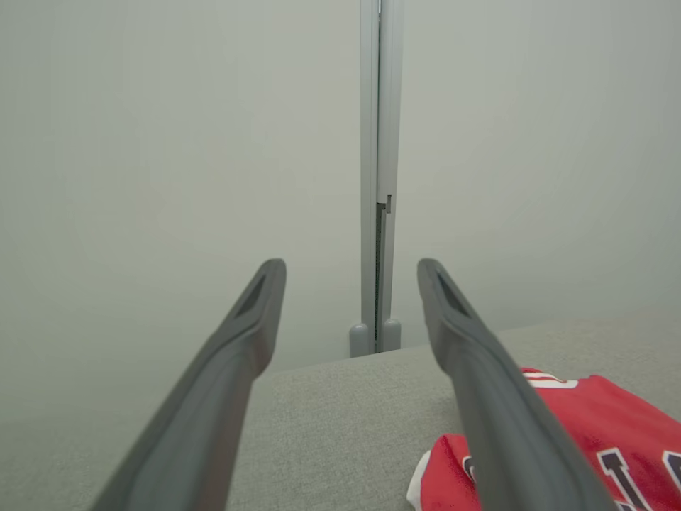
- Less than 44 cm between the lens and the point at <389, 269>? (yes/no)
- No.
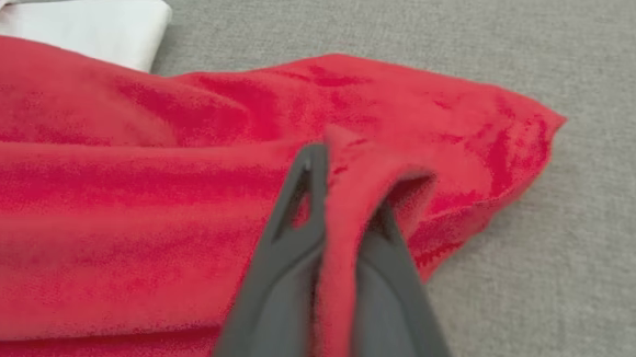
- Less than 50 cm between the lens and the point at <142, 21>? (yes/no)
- Yes.
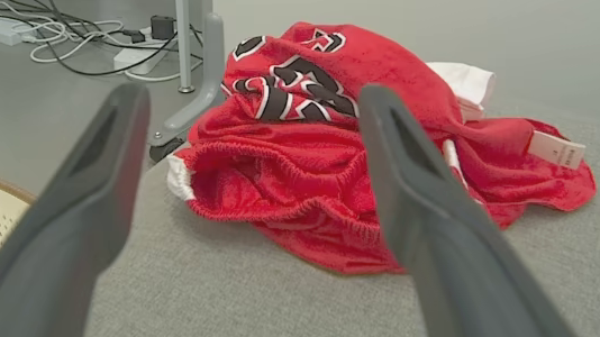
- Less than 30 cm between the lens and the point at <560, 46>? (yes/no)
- No.
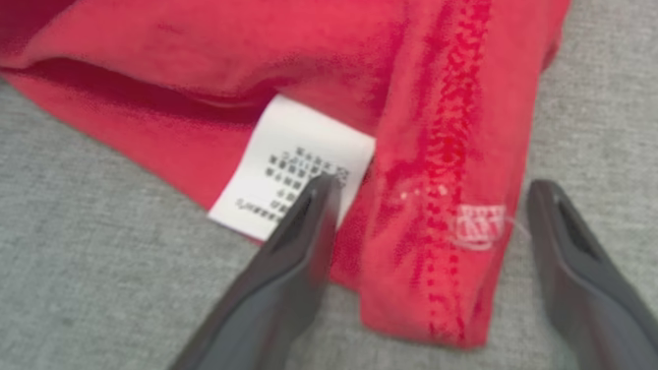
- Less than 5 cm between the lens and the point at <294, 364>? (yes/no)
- No.
